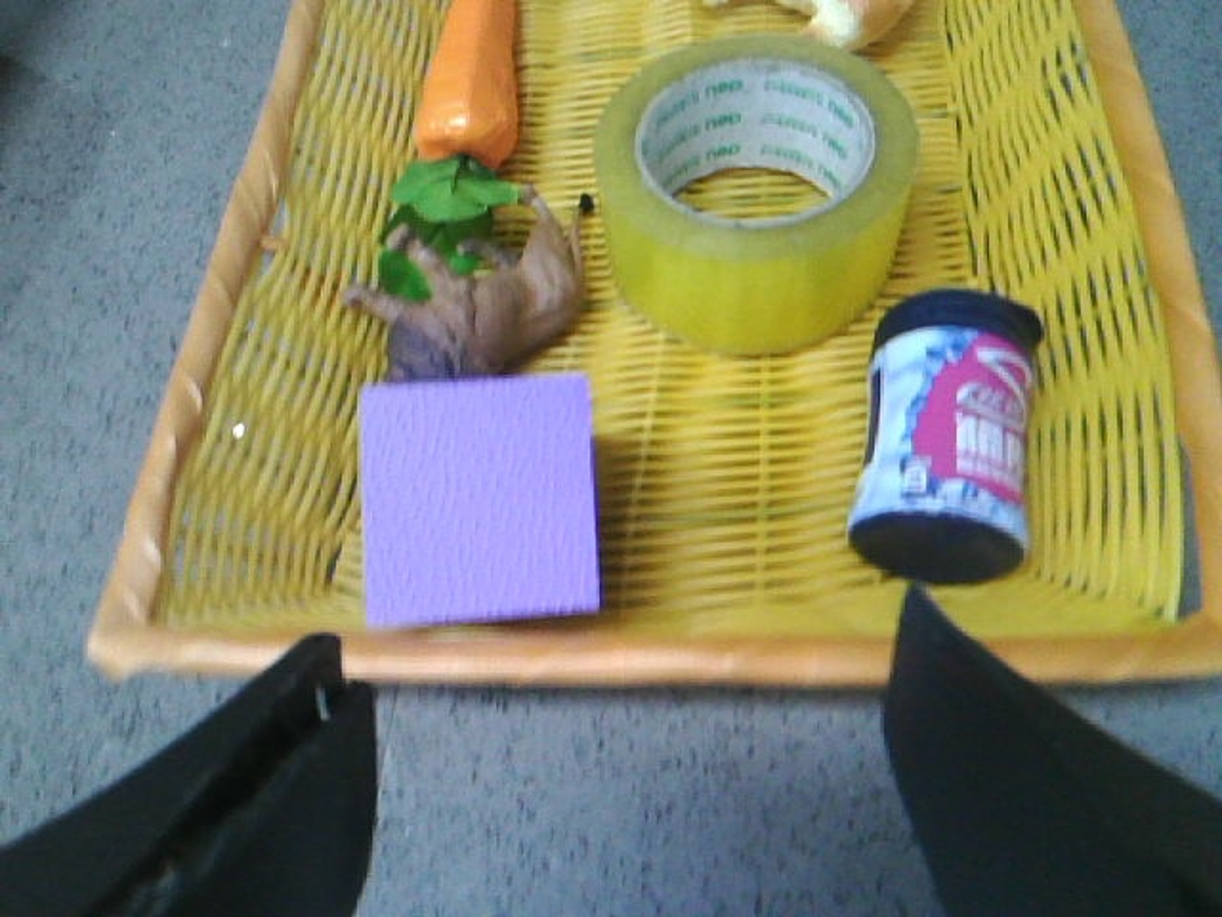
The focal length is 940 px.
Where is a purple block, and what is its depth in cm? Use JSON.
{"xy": [478, 467], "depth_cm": 24.2}
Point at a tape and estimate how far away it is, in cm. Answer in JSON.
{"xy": [760, 285], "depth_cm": 30.5}
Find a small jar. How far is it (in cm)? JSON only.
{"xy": [940, 507], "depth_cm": 24.9}
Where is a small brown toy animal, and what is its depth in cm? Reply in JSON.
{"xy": [485, 323], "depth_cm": 31.8}
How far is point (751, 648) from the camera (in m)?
0.22
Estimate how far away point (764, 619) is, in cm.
25.7
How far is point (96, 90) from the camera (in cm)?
46.9
